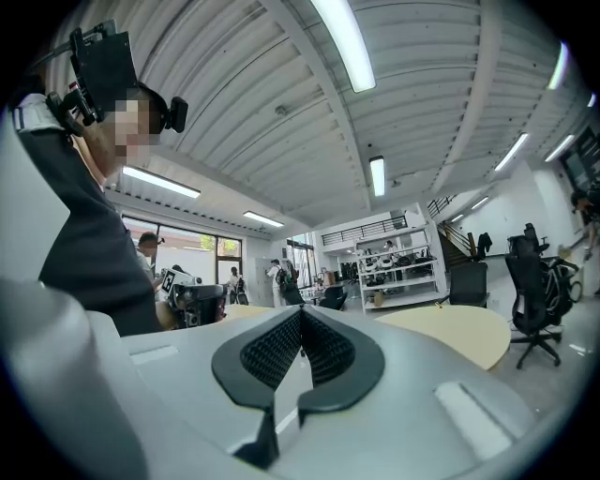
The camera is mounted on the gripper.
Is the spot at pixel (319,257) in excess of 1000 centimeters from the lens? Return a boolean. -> False
